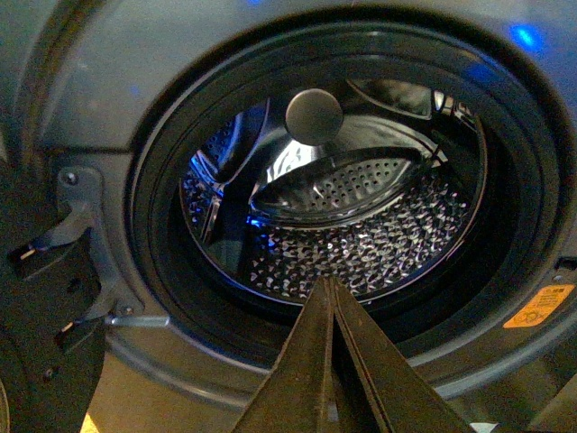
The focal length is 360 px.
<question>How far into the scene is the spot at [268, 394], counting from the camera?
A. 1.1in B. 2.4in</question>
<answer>B. 2.4in</answer>
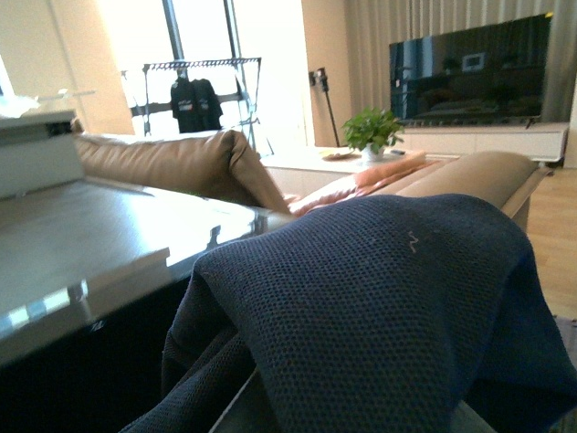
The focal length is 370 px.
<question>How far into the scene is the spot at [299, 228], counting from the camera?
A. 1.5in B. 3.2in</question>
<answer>B. 3.2in</answer>
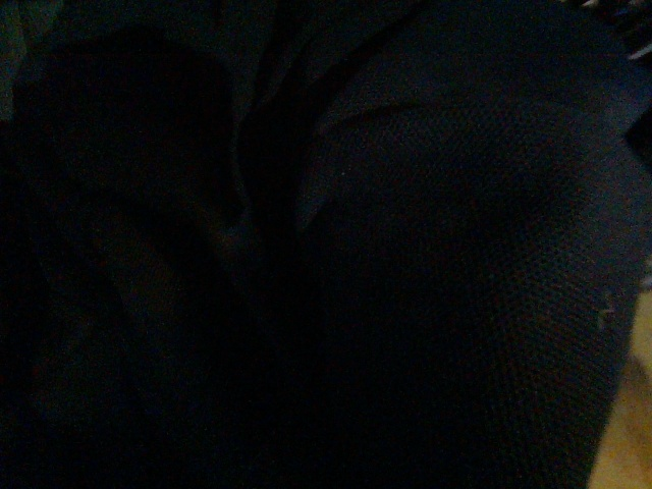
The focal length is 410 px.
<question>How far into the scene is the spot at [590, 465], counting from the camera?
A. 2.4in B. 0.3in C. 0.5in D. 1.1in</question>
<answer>A. 2.4in</answer>
